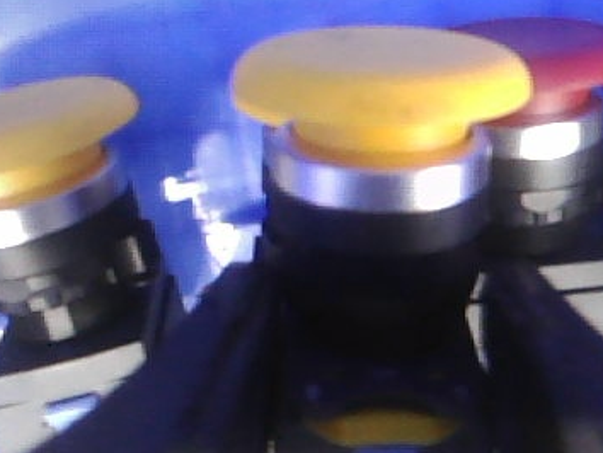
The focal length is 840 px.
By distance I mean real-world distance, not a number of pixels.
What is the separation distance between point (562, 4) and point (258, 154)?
0.067m

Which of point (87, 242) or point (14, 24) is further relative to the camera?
point (14, 24)

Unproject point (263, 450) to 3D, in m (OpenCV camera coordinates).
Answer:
(-0.004, 0.027, 0.107)

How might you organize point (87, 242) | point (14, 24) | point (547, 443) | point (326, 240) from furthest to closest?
point (14, 24), point (87, 242), point (326, 240), point (547, 443)

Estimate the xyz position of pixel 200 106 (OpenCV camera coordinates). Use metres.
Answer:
(-0.020, -0.023, 0.163)

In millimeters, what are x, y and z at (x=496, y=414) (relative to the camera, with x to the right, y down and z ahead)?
(25, 24, 110)

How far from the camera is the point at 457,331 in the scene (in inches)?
4.66

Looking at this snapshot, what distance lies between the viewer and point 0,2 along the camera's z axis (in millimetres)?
157

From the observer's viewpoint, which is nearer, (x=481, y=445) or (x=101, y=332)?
(x=481, y=445)

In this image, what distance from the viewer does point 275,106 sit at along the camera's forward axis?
0.344 ft

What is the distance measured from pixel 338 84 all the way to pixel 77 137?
2.03 inches

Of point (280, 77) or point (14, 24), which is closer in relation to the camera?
point (280, 77)

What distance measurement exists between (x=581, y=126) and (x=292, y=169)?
58 mm

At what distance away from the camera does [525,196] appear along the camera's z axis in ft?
0.465

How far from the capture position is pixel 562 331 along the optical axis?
9.9 centimetres

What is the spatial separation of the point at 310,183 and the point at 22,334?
6.1 centimetres

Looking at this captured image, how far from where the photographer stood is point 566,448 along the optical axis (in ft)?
0.270

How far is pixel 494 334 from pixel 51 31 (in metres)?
0.100

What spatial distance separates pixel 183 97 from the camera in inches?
6.41

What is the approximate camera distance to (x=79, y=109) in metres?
0.139

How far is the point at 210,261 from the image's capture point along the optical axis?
0.554 feet

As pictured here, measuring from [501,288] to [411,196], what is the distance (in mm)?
20

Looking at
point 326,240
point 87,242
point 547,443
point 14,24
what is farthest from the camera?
point 14,24
